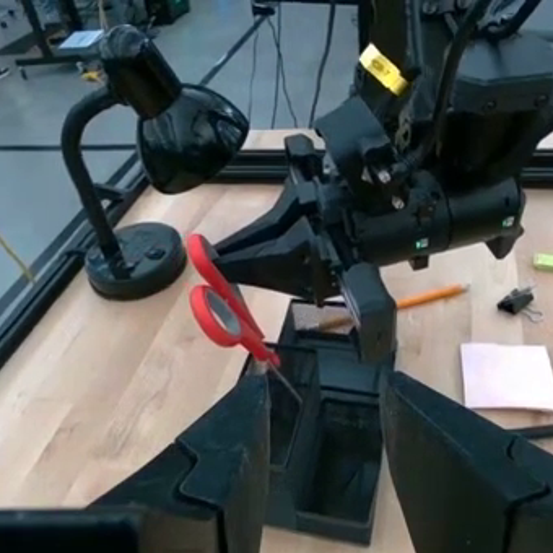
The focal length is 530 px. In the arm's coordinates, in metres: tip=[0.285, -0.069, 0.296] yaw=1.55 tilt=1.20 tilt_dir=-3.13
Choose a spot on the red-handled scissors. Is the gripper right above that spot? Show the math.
Red-handled scissors: pixel (218, 304)
Spot straight below the gripper: below the image
Offset right in the image ~ -0.052 m
Offset up in the image ~ 0.164 m
Image right, in the arm's axes = (cos(yaw), sin(yaw)) = (cos(1.55), sin(1.55)) = (0.021, 1.000)
Image up, in the arm's axes = (-sin(yaw), cos(yaw)) = (-1.000, 0.021)
Move = offset right * image right + offset up * image up = -0.052 * (0.021, 1.000) + 0.164 * (-1.000, 0.021) = (-0.165, -0.049) m
New position = tip + move = (0.285, -0.069) + (-0.165, -0.049) = (0.120, -0.118) m
Length of the move = sqrt((-0.165)**2 + (-0.049)**2) = 0.172 m
Lined up (within 0.02 m)? 0.172 >= 0.02, so no
